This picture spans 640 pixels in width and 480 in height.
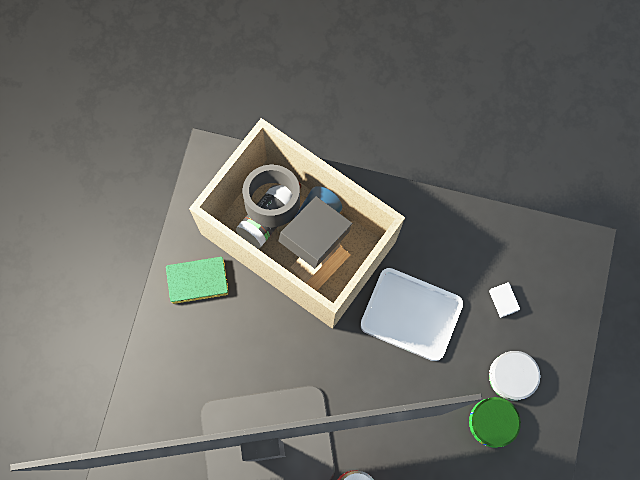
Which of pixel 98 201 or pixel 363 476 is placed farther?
pixel 98 201

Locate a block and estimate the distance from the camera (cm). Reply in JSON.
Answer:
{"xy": [504, 300], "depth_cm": 161.0}

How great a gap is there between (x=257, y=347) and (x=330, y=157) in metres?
1.09

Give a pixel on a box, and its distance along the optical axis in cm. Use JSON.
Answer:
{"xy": [315, 232], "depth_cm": 149.6}

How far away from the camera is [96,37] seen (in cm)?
268.6

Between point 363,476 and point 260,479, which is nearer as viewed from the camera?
point 363,476

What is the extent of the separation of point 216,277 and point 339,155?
3.498ft

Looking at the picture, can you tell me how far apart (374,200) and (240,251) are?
0.25 m

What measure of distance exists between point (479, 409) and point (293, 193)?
493 millimetres

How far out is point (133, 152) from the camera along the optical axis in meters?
2.60

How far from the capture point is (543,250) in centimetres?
165.7

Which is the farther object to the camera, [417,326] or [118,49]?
[118,49]

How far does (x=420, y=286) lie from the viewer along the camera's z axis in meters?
1.64

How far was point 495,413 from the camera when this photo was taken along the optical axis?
1550 millimetres

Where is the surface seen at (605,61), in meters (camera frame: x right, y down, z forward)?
(0.856, -0.535, 2.684)

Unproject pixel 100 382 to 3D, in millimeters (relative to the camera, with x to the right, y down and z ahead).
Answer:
(-598, 388, 2438)

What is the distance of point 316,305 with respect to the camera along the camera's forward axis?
1506 millimetres

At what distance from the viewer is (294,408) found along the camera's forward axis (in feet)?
5.16

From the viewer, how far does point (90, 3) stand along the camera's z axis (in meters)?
2.71
